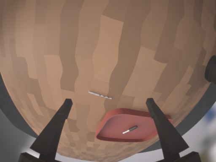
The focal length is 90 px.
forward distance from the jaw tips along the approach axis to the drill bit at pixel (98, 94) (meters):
0.05
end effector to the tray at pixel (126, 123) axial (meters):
0.06
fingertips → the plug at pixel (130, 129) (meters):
0.20
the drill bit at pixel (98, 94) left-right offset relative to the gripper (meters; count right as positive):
-0.02
